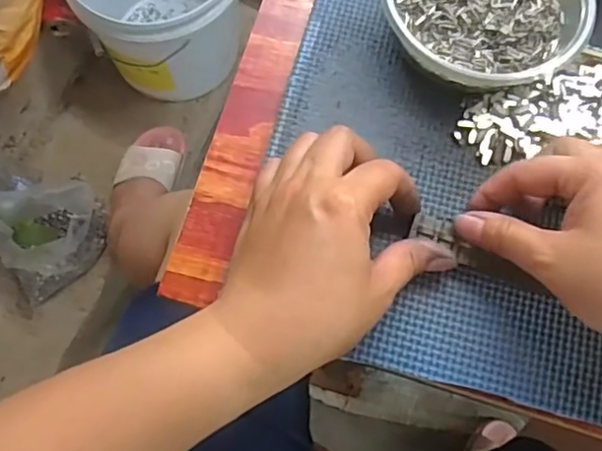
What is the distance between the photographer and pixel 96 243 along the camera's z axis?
94.7 centimetres

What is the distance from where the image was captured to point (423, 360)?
1.057ft

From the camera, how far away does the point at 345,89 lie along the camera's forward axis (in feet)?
1.177

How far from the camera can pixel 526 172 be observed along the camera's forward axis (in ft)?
0.976

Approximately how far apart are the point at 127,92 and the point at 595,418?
0.949 m

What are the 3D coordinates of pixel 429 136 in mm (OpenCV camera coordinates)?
(74, -53, 352)

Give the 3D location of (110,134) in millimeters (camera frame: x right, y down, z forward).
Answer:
(-351, -168, 1065)

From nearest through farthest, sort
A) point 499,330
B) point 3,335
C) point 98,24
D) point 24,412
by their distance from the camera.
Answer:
point 24,412
point 499,330
point 98,24
point 3,335

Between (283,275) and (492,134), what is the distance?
16.4 cm

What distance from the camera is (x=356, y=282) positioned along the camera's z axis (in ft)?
0.887

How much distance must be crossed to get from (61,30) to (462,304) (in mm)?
823

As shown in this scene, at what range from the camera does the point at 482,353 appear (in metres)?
0.325

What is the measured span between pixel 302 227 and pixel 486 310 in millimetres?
123

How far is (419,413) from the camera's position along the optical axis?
3.453 feet

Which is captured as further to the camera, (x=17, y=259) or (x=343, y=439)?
(x=343, y=439)

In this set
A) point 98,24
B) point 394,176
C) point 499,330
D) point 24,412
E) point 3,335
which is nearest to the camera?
point 24,412

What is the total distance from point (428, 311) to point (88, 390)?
175 millimetres

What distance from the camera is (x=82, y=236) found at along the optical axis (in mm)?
903

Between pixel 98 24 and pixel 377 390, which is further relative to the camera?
pixel 377 390

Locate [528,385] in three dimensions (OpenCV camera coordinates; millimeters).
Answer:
(117, 82, 325)

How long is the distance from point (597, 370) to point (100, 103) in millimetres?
954

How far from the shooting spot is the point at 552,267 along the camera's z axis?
0.275 metres

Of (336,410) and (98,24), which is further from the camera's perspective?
(336,410)
